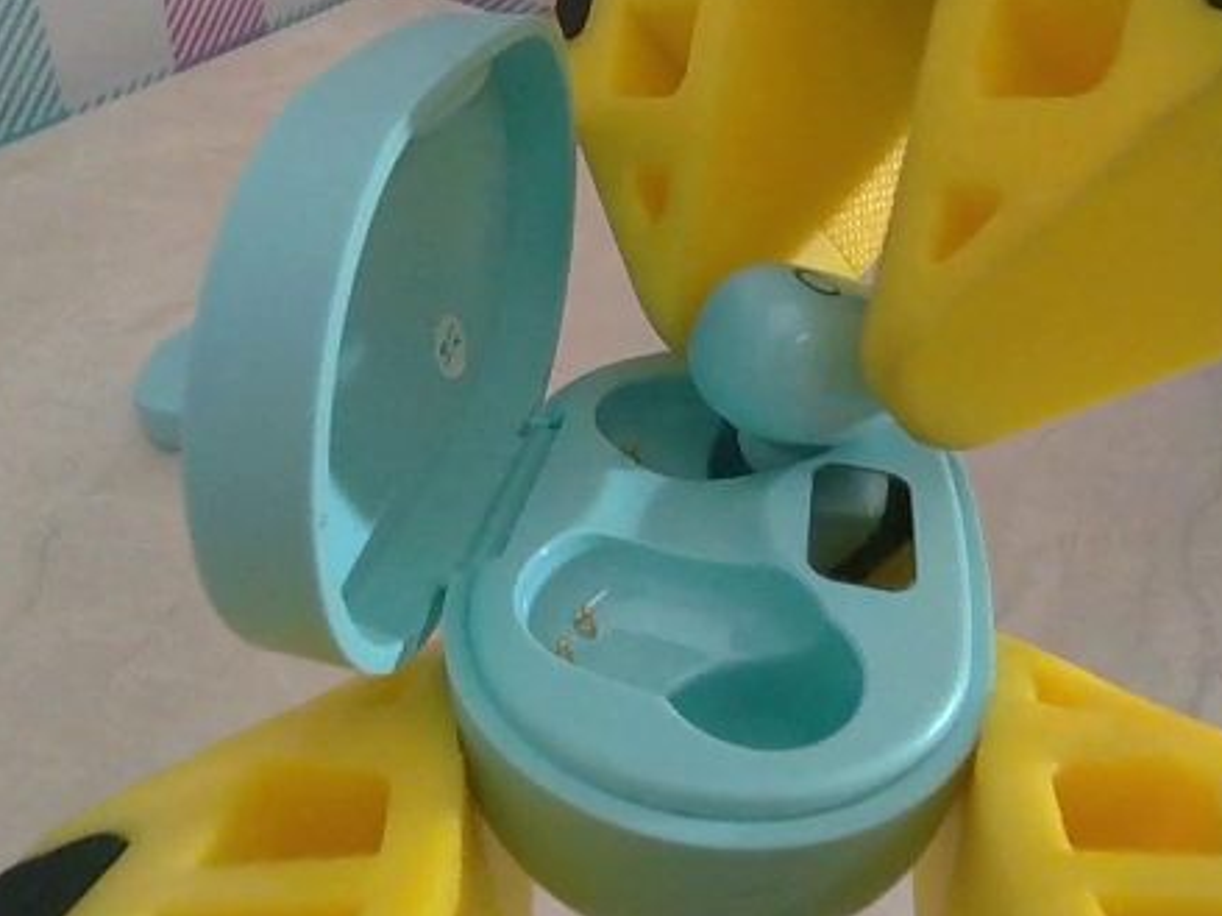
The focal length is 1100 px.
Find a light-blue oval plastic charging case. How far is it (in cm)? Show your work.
Pixel: (627, 719)
Edges: (247, 170), (901, 873)
Apparent span = sqrt((901 - 247)^2 + (873 - 170)^2) = 960 px
Real span ≈ 5.8 cm
Depth = focal length * real span / apparent span = 1100 * 5.8 / 960 = 6.6 cm
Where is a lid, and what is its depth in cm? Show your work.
Pixel: (385, 282)
Edges: (302, 656), (448, 15)
Apparent span = sqrt((448 - 302)^2 + (656 - 15)^2) = 657 px
Real span ≈ 4.5 cm
Depth = focal length * real span / apparent span = 1100 * 4.5 / 657 = 7.5 cm
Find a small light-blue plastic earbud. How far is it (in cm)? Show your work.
Pixel: (775, 338)
Edges: (769, 265), (792, 444)
Apparent span = sqrt((792 - 769)^2 + (444 - 265)^2) = 180 px
Real span ≈ 1.5 cm
Depth = focal length * real span / apparent span = 1100 * 1.5 / 180 = 9.2 cm
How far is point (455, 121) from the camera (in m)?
0.090
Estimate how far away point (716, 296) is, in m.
0.093
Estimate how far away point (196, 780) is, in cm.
6.6
